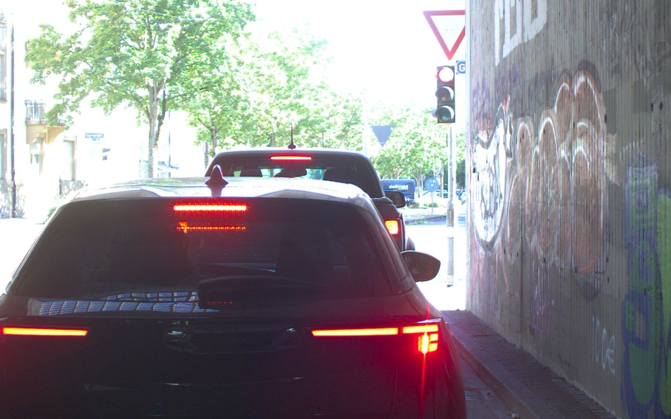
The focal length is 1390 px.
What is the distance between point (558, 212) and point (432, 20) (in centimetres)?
898

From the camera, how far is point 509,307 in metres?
13.2

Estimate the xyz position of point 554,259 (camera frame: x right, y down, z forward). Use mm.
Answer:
(1722, 391, 10932)

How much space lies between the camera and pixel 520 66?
12.6 m

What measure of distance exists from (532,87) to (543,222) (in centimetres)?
122

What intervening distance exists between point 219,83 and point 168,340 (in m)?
57.1

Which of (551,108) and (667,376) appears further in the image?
(551,108)

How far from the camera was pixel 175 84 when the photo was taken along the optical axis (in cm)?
5781

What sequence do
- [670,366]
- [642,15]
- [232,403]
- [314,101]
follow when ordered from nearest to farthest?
[232,403]
[670,366]
[642,15]
[314,101]

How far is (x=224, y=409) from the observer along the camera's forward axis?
4.39 metres

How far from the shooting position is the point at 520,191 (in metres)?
12.7

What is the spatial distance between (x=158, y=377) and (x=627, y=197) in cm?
472

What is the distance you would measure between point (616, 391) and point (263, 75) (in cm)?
5324

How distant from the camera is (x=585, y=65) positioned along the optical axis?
972 centimetres

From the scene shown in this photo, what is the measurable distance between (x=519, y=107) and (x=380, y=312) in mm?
8460

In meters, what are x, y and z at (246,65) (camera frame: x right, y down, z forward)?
(-3.64, -5.85, 56.74)

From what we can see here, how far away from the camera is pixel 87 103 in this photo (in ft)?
187

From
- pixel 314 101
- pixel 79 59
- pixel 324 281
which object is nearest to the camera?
pixel 324 281

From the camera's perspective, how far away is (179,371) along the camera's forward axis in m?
4.30

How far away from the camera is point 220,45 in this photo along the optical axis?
56.2 meters

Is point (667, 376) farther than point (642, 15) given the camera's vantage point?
No

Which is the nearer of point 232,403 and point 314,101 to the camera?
point 232,403

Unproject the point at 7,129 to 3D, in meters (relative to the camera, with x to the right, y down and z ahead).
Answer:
(-13.92, -3.37, 59.05)
